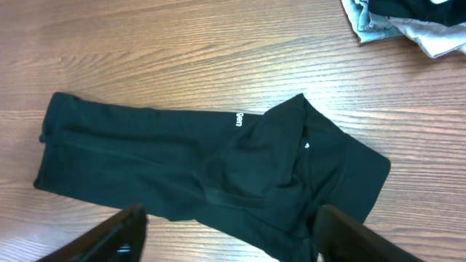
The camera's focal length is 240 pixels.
* **pre-approach TCP alignment for the garment at (440, 39):** 25.3 centimeters right and 5.3 centimeters up
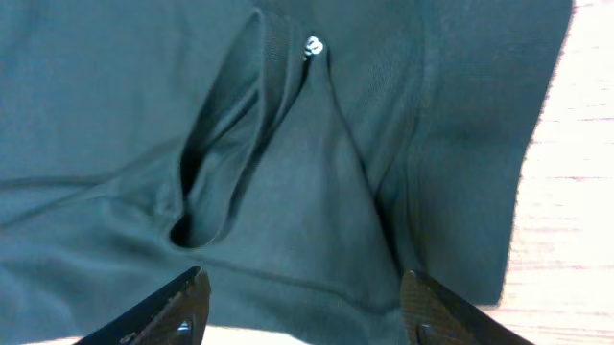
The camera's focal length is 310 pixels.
* **pre-approach TCP alignment for the garment at (246, 158):** 3.4 centimeters left and 0.3 centimeters up
